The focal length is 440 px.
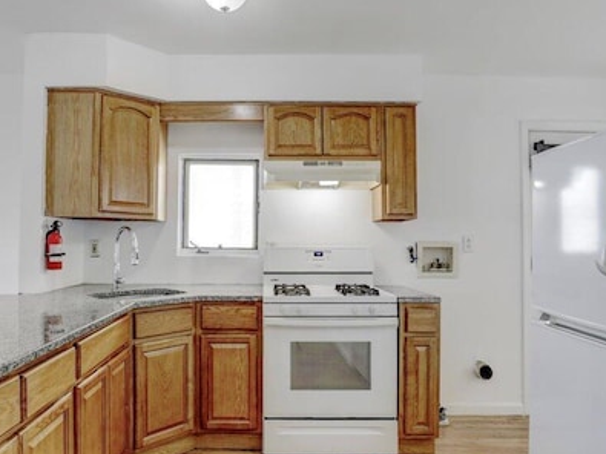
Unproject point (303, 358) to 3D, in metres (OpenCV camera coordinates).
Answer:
(-0.01, 0.74, 2.45)

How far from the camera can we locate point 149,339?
7.18 feet

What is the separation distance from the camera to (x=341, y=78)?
9.32ft

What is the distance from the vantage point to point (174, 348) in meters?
2.29

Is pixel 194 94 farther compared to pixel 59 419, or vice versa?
pixel 194 94

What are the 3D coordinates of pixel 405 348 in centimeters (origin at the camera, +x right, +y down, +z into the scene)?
(56, 69, 253)

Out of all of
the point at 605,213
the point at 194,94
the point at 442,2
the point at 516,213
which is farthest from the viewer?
the point at 516,213

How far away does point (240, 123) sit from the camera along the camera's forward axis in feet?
10.1

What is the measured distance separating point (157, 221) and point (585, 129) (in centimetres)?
305

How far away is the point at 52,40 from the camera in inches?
94.1

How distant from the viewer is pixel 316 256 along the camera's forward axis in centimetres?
298

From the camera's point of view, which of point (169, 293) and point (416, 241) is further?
point (416, 241)

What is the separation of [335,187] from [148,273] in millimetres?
1431

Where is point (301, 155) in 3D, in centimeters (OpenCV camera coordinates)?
(-3, -44, 279)

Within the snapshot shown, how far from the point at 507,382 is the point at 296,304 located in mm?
1729

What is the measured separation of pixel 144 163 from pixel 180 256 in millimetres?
715

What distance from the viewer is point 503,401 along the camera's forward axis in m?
3.17

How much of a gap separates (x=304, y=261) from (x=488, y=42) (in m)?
1.69

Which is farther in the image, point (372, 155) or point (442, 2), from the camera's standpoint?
point (372, 155)

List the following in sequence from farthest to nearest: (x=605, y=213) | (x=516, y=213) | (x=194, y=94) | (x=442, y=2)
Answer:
(x=516, y=213) → (x=194, y=94) → (x=442, y=2) → (x=605, y=213)

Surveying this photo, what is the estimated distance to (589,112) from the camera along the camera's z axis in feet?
11.2

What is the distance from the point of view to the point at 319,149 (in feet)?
9.21

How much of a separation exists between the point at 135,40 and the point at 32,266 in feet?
4.72
